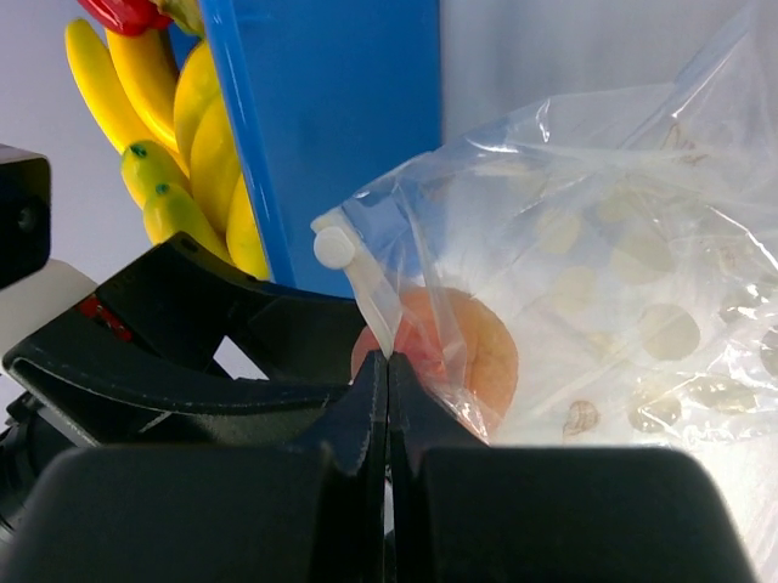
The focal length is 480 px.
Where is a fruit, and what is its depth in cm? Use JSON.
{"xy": [150, 167], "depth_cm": 24.0}
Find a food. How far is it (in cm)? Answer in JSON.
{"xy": [492, 355], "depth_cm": 16.3}
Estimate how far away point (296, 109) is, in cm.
19.8
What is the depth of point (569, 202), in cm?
20.7
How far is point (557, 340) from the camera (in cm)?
21.1
